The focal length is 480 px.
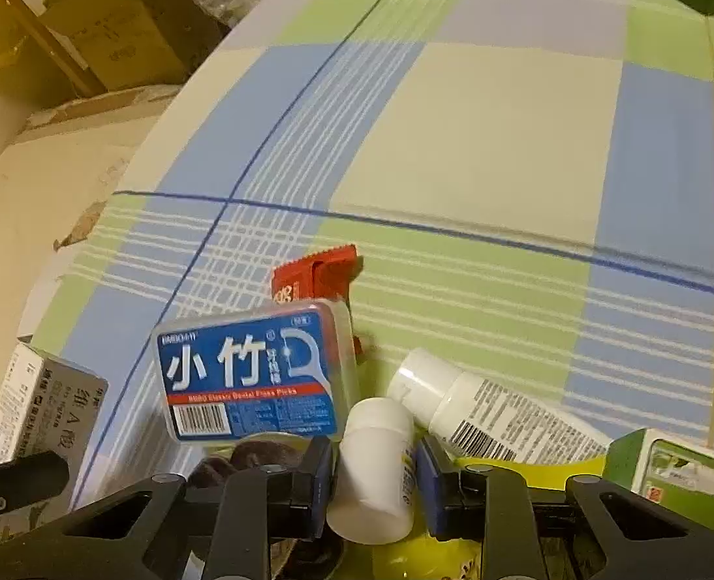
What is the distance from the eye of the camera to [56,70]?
3.511 ft

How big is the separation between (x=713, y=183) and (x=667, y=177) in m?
0.029

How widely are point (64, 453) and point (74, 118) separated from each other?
1255mm

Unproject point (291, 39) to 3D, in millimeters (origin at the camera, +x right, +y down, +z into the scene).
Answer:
(-59, -225, 394)

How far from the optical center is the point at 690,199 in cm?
21.7

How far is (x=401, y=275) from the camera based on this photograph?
0.795 feet

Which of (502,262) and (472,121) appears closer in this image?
(502,262)

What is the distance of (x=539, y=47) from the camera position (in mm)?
306

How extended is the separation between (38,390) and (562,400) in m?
0.213

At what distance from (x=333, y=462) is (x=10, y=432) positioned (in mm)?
132

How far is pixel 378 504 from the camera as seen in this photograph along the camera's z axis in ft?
0.394

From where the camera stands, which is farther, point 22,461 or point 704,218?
point 704,218

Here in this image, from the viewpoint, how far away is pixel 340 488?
0.403 ft

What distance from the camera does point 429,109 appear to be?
299 mm

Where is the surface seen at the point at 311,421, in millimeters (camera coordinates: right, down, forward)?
(-18, 50, 182)

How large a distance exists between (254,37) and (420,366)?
37.8 centimetres

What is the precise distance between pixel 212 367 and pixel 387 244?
0.112 m

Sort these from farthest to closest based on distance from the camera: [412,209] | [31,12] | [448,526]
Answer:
[31,12], [412,209], [448,526]

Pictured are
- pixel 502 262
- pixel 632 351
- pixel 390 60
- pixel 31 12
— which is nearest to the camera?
pixel 632 351

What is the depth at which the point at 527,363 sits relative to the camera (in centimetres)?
20.2

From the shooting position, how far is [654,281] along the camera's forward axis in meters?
0.202

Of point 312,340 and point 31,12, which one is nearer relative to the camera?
point 312,340

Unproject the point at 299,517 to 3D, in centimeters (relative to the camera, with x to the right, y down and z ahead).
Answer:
(-1.2, 4.7, 9.3)
